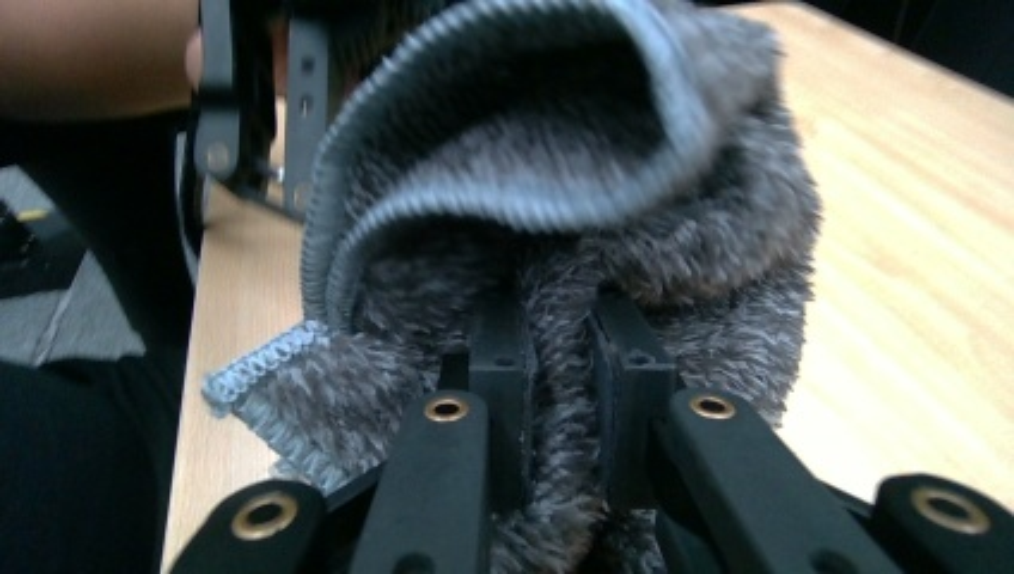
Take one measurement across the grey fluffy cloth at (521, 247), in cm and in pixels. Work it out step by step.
True span: about 9.6 cm
Endpoints: (321, 150), (792, 379)
Span in pixels = sqrt((792 - 321)^2 + (379 - 150)^2) = 524 px
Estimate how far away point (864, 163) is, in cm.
35.1
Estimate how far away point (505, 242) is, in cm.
9.6
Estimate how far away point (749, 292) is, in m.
0.103
